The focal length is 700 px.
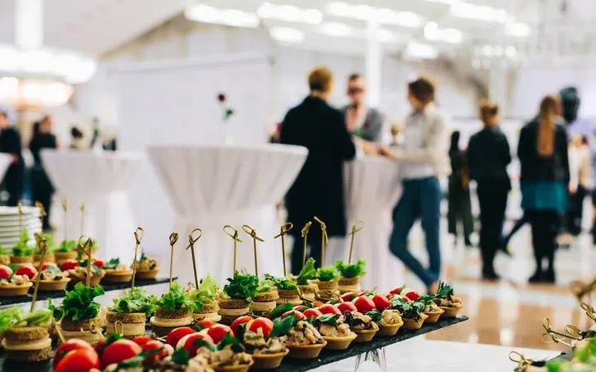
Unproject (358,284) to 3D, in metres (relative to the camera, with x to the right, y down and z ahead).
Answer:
(0.23, 0.37, 2.62)

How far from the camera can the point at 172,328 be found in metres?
2.04

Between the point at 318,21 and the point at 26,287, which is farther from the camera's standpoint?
the point at 318,21

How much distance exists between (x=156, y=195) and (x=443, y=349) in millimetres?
3832

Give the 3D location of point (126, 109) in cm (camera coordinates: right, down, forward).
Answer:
(-155, -69, 648)

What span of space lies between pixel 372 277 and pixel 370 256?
12 cm

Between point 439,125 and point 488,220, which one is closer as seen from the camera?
point 439,125

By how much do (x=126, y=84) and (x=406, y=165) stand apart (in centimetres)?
330

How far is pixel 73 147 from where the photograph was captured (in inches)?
273

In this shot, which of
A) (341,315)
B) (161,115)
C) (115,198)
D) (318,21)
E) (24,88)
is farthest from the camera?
(318,21)

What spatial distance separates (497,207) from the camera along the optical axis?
538cm

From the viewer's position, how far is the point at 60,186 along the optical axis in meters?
5.27

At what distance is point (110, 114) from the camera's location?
14759mm

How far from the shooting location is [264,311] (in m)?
2.28

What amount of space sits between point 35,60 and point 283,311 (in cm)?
694

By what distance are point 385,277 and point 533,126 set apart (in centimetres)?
189

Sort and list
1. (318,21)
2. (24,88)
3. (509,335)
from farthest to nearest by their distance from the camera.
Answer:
(318,21), (24,88), (509,335)

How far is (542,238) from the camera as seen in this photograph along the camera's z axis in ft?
17.2

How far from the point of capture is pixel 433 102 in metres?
4.14

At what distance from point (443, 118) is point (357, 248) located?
0.91m

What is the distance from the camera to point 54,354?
1.83 m

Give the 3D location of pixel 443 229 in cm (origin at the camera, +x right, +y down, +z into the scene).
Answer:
(206, 62, 979)

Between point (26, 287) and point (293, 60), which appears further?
point (293, 60)
